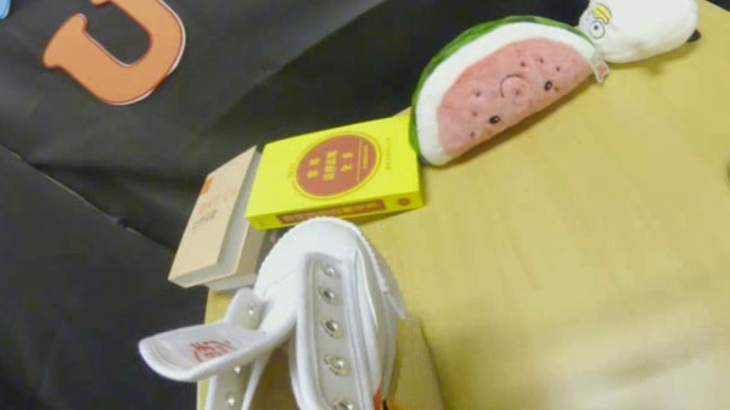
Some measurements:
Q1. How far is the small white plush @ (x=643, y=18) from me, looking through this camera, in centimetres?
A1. about 37.2 centimetres

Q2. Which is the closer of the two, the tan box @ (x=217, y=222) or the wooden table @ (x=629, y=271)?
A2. the wooden table

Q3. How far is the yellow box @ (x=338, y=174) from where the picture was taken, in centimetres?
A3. about 56.7 centimetres

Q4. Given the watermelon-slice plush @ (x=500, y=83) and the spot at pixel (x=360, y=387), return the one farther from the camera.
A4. the watermelon-slice plush @ (x=500, y=83)

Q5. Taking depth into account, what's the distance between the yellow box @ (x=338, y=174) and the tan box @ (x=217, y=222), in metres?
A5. about 0.241 metres

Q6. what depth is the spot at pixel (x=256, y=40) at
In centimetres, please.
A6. about 68.1 centimetres

